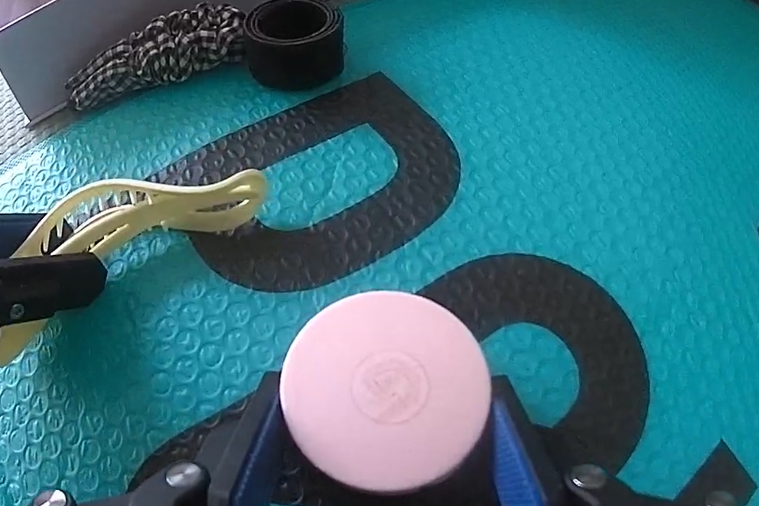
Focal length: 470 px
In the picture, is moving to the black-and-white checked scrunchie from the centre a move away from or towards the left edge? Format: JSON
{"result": "towards"}

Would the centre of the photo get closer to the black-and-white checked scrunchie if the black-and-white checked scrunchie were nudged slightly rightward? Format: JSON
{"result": "yes"}

